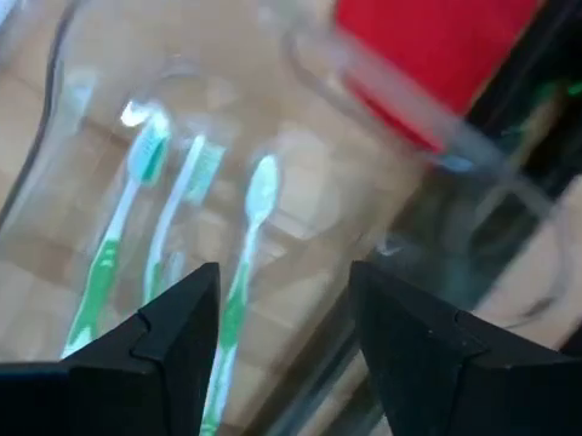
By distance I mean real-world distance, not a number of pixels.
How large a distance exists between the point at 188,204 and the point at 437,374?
0.514ft

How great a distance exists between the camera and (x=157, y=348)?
0.198 ft

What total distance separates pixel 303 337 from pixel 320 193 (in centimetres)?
9.2

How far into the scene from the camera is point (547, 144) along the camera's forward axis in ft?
0.765

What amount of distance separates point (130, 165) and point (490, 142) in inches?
7.37

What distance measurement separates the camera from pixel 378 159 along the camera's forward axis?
0.732 feet

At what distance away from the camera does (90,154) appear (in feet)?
0.594

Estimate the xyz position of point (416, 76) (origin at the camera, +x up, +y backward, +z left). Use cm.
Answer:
(7.4, -21.2, -6.5)

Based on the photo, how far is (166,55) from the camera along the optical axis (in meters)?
0.178

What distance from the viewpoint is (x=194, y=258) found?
211 millimetres

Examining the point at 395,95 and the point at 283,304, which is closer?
the point at 395,95

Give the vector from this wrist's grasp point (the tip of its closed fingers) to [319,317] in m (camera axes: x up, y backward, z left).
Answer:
(-0.044, -0.135, -0.016)

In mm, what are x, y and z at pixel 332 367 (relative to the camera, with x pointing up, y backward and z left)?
(-92, -246, -25)

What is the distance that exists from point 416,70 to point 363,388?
197mm

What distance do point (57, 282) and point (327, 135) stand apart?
16.2cm

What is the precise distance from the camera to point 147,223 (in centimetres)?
19.8

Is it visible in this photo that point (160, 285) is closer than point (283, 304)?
Yes

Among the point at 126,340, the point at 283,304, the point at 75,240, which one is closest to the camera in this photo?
the point at 126,340

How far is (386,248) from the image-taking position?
241mm

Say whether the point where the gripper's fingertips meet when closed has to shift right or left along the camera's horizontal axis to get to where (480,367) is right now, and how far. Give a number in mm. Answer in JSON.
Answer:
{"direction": "right", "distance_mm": 27}

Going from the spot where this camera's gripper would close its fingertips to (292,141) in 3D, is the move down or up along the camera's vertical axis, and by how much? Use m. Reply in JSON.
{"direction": "up", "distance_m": 0.058}

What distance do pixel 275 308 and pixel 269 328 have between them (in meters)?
0.014

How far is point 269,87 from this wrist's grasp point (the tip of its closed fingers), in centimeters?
11.9

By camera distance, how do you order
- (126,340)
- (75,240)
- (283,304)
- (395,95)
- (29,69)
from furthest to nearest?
1. (283,304)
2. (395,95)
3. (75,240)
4. (29,69)
5. (126,340)

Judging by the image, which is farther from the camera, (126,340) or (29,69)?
(29,69)

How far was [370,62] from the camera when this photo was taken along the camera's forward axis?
0.669ft

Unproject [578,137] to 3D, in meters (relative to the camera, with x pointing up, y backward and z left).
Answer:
(0.045, -0.232, -0.159)
